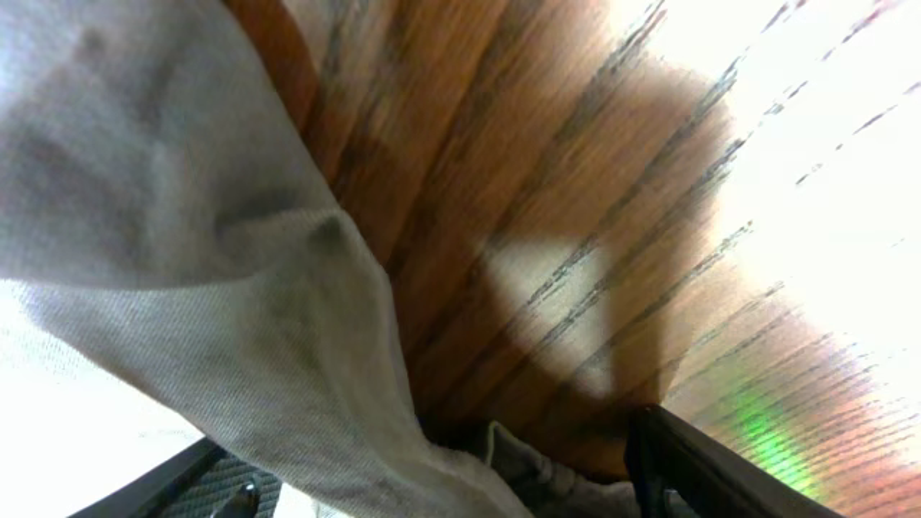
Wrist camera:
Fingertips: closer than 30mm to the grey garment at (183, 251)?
no
